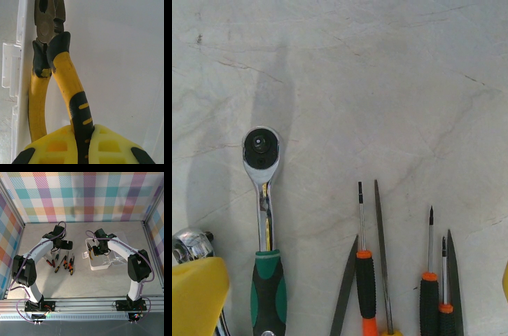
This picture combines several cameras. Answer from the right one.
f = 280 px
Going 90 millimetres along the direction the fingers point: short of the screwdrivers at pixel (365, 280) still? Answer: Nope
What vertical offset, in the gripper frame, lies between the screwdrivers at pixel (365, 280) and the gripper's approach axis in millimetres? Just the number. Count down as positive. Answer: 85
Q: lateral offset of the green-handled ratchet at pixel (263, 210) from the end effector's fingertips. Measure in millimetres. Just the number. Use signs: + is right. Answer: -71
